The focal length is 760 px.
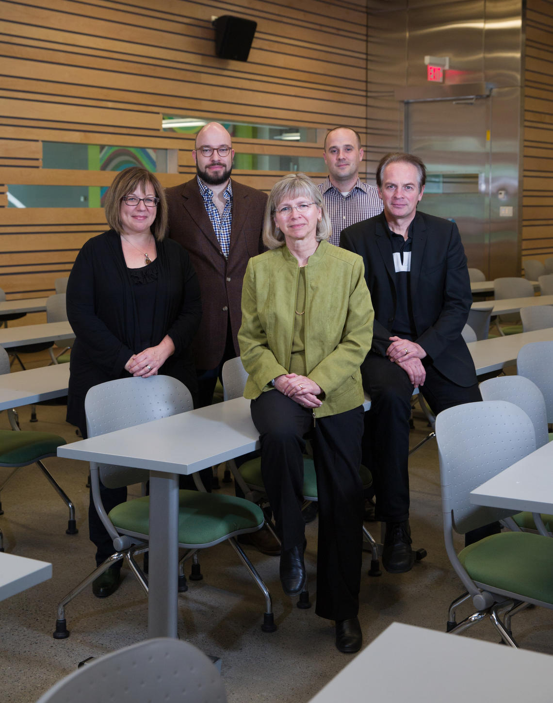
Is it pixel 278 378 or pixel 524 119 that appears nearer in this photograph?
pixel 278 378

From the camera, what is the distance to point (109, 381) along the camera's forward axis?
10.5 ft

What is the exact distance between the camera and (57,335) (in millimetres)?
5270

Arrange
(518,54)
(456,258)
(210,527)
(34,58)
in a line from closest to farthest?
(210,527) → (456,258) → (34,58) → (518,54)

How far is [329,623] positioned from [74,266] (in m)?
1.95

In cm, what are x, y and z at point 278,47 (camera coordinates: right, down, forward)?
(2, -409, 1020)

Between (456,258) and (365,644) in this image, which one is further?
(456,258)

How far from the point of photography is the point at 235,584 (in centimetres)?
347

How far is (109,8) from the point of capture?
323 inches

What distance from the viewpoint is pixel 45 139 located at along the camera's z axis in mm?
7824

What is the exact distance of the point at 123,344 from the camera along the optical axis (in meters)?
3.49

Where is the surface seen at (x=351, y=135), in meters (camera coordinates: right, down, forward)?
(0.47, -1.35, 4.73)

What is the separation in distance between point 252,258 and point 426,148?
8.91 metres

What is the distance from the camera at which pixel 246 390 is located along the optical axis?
3082 mm

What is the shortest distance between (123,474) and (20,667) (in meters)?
0.80

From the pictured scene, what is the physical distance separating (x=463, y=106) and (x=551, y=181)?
7.54 feet

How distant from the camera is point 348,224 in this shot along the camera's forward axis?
4.74 meters

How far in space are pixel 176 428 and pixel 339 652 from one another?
1042 millimetres

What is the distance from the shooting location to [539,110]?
11.5m

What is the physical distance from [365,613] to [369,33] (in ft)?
33.8

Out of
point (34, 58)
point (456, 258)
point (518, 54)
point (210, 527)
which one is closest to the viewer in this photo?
point (210, 527)

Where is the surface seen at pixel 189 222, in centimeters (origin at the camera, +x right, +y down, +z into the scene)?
(-47, -69, 409)

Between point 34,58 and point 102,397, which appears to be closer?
point 102,397
